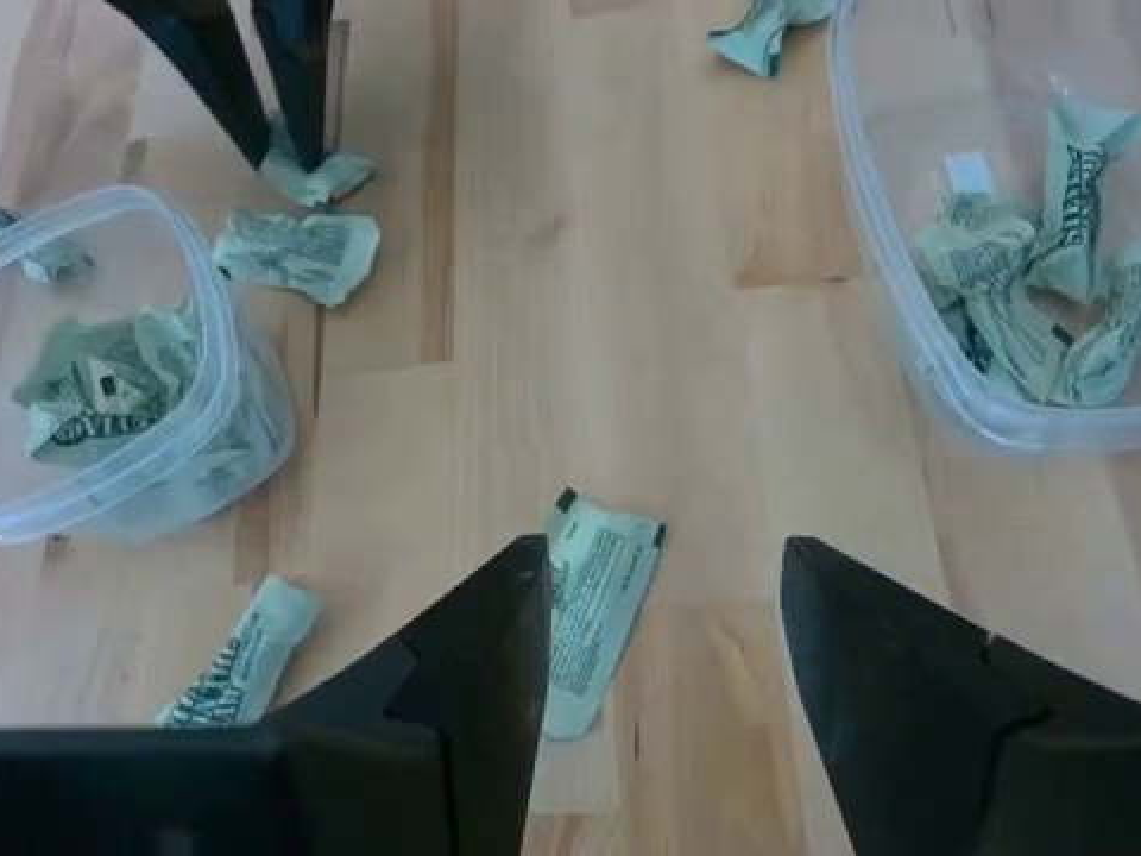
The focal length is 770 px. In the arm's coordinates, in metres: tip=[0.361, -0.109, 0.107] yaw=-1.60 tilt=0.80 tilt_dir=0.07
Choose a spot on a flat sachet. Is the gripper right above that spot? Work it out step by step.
Flat sachet: pixel (593, 605)
Where the gripper would land: (678, 671)
Gap right in the image ~ -0.022 m
Gap up in the image ~ 0.017 m
Image right, in the arm's axes = (cos(yaw), sin(yaw)) = (cos(-1.60), sin(-1.60)) = (-0.029, -1.000)
Image up, in the arm's axes = (-sin(yaw), cos(yaw)) = (1.000, -0.029)
Move = gap right * image right + gap up * image up = -0.022 * (-0.029, -1.000) + 0.017 * (1.000, -0.029) = (0.018, 0.022) m
Goal = tip + move = (0.361, -0.109) + (0.018, 0.022) = (0.379, -0.087) m
Distance to move = sqrt(0.018**2 + 0.022**2) = 0.028 m
Lined up (within 0.02 m)? 0.028 >= 0.02, so no
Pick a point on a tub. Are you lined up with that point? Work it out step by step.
Tub: pixel (1089, 215)
Where the gripper would land: (678, 671)
Gap right in the image ~ 0.119 m
Gap up in the image ~ 0.115 m
Image right, in the arm's axes = (cos(yaw), sin(yaw)) = (cos(-1.60), sin(-1.60)) = (-0.029, -1.000)
Image up, in the arm's axes = (-sin(yaw), cos(yaw)) = (1.000, -0.029)
Move = gap right * image right + gap up * image up = 0.119 * (-0.029, -1.000) + 0.115 * (1.000, -0.029) = (0.112, -0.122) m
Goal = tip + move = (0.361, -0.109) + (0.112, -0.122) = (0.473, -0.231) m
Distance to move = sqrt(0.112**2 + (-0.122)**2) = 0.166 m
Lined up (within 0.02 m)? 0.166 >= 0.02, so no
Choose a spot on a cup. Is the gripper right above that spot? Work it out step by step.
Cup: pixel (93, 391)
Where the gripper would land: (678, 671)
Gap right in the image ~ -0.151 m
Gap up in the image ~ 0.069 m
Image right, in the arm's axes = (cos(yaw), sin(yaw)) = (cos(-1.60), sin(-1.60)) = (-0.029, -1.000)
Image up, in the arm's axes = (-sin(yaw), cos(yaw)) = (1.000, -0.029)
Move = gap right * image right + gap up * image up = -0.151 * (-0.029, -1.000) + 0.069 * (1.000, -0.029) = (0.073, 0.149) m
Goal = tip + move = (0.361, -0.109) + (0.073, 0.149) = (0.434, 0.040) m
Distance to move = sqrt(0.073**2 + 0.149**2) = 0.166 m
Lined up (within 0.02 m)? 0.166 >= 0.02, so no
